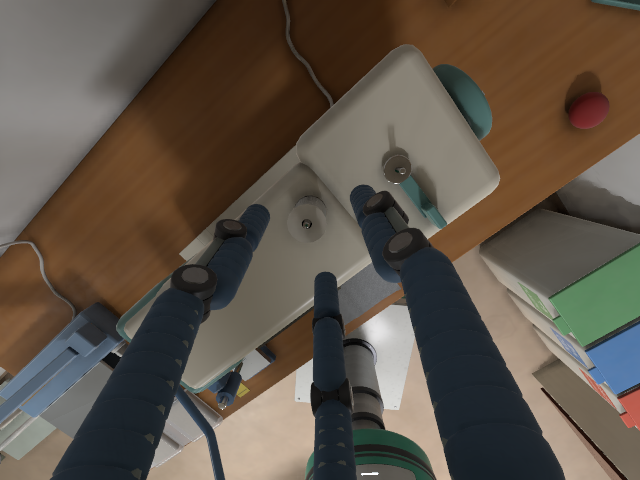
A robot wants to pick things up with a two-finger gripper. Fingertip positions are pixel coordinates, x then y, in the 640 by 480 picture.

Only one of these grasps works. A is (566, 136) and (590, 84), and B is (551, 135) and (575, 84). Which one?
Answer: A

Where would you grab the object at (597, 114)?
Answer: [[578, 136], [585, 86]]

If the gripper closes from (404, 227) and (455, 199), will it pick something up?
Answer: Yes

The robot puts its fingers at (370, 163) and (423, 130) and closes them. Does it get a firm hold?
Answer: No

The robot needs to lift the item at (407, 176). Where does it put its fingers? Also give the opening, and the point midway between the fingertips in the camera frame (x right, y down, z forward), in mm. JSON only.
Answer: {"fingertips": [[394, 152], [436, 234]], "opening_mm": 82, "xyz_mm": [83, -38, 235]}

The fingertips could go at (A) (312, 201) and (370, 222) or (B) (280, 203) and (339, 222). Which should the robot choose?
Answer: B

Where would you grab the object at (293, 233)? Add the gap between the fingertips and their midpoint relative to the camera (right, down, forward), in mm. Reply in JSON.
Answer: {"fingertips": [[279, 207], [338, 225]], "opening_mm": 52, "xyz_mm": [-9, -19, 228]}

